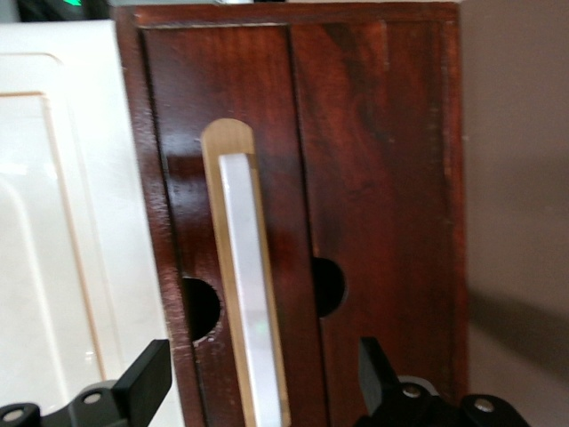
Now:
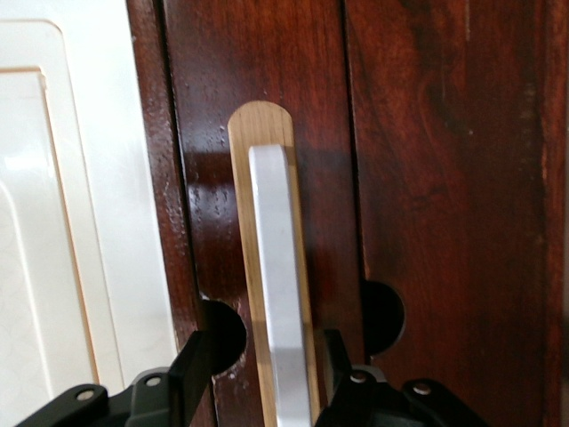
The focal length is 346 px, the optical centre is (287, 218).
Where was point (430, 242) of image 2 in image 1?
[364, 226]
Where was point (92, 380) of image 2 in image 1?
[93, 350]
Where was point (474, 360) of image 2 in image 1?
[401, 317]
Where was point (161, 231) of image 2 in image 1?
[149, 224]
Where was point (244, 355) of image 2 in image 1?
[219, 322]
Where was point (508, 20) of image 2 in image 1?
[414, 56]
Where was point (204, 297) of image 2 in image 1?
[185, 276]
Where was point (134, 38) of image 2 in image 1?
[123, 68]
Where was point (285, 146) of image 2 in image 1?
[248, 153]
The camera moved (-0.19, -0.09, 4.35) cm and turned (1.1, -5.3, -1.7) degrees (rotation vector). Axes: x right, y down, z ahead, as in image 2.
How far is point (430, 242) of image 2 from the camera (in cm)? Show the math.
In image 1: (364, 226)
Lens distortion: small
With the camera's turn undone = (364, 226) rotated by (-1.1, 5.3, 1.7) degrees = (398, 236)
Disparity in x = 398 - 430 = -32 px
Pixels from centre = 398 - 287 = 111 px
Depth = (focal length × move right - pixels from centre × move ahead) / disparity = (346 × (-0.19) - 111 × 4.35) / (-32) = (-65.74 - 482.85) / (-32) = -548.59 / (-32) = 17.1 cm
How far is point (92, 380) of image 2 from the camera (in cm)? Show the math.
In image 1: (93, 350)
Lens distortion: small
With the camera's turn undone = (93, 350) rotated by (-1.1, 5.3, 1.7) degrees = (128, 346)
Disparity in x = 128 - 92 = 36 px
Pixels from centre = 128 - 287 = -159 px
Depth = (focal length × move right - pixels from centre × move ahead) / disparity = (346 × (-0.19) - (-159) × 4.35) / 36 = (-65.74 - (-691.65)) / 36 = 625.91 / 36 = 17.4 cm
